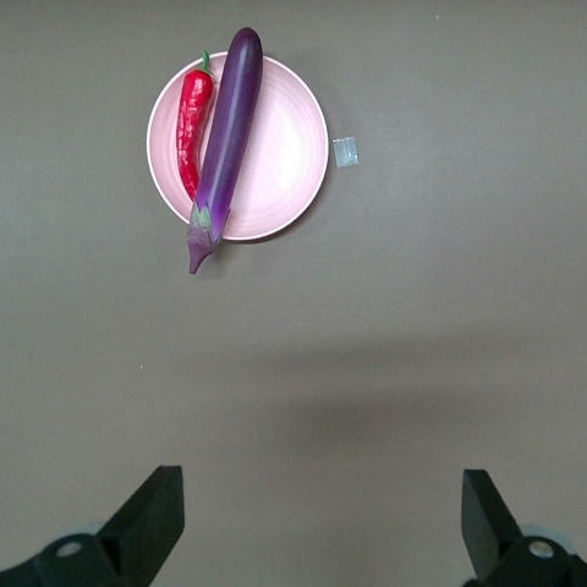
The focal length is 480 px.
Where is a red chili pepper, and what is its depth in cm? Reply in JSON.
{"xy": [197, 84], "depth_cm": 48.8}
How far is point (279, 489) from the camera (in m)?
0.565
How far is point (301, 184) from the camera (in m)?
0.518
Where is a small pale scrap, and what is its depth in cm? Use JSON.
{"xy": [346, 158], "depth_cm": 52.5}
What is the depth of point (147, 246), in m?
0.540
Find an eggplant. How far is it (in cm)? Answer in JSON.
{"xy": [241, 80], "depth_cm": 46.9}
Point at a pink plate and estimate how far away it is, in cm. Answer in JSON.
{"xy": [286, 153], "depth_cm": 52.2}
